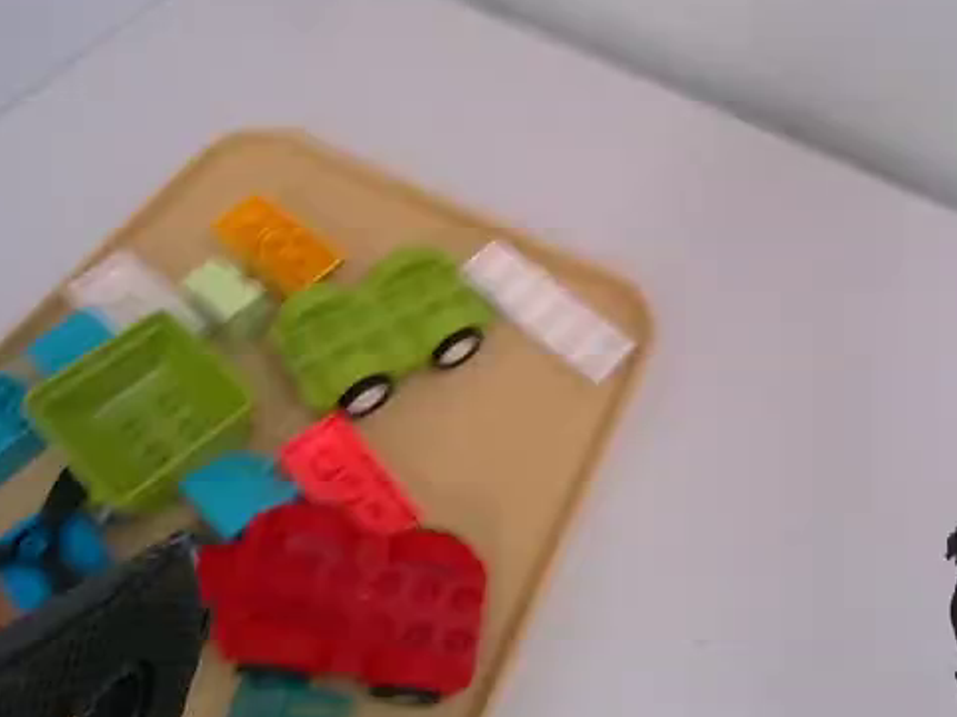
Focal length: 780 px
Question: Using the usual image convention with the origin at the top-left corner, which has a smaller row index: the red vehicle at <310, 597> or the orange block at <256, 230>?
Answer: the orange block

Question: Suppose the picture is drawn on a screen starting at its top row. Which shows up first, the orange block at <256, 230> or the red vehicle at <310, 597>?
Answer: the orange block

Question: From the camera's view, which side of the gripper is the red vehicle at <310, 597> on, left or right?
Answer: left

